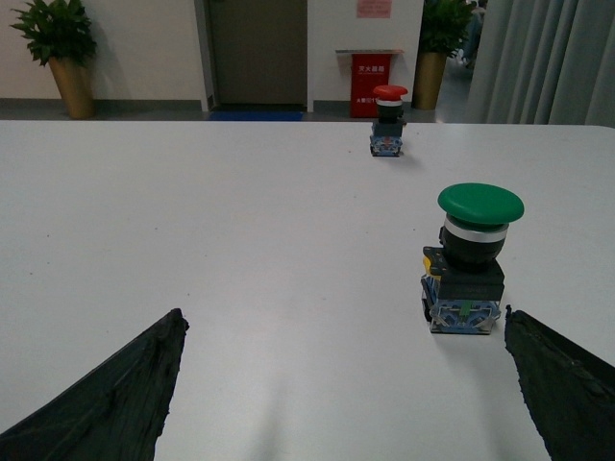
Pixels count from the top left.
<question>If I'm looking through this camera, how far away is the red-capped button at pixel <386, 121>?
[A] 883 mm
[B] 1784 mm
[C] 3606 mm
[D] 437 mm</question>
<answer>D</answer>
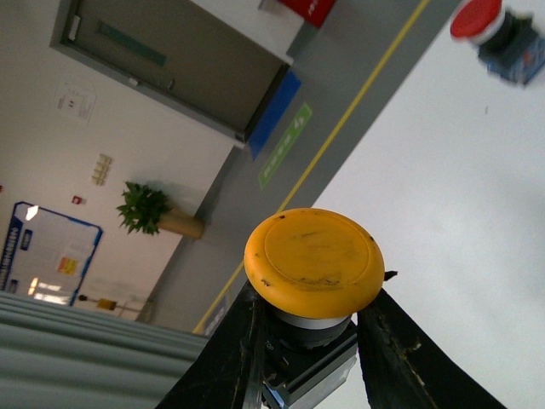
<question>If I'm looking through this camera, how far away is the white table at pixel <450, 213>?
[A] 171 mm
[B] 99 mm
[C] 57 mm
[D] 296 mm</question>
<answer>D</answer>
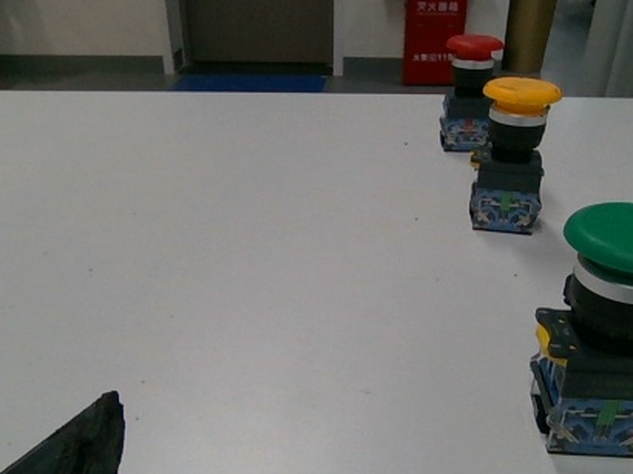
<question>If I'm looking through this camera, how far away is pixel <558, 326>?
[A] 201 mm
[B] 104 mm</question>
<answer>A</answer>
